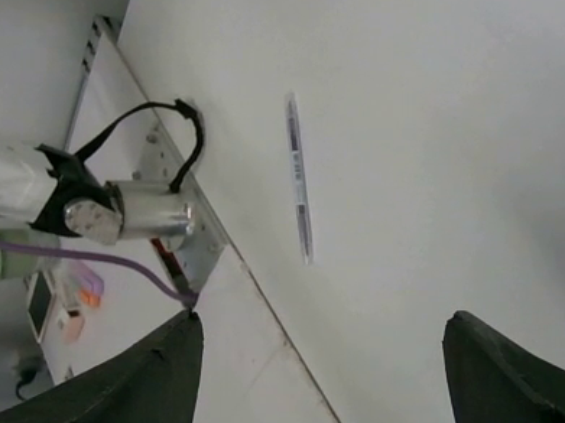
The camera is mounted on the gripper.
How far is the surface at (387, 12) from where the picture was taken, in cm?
42.7
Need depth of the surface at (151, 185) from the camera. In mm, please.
638
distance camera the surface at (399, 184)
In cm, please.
42.3
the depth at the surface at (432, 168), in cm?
39.9
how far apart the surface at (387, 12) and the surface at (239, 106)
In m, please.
0.199
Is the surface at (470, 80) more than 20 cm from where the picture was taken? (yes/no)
yes
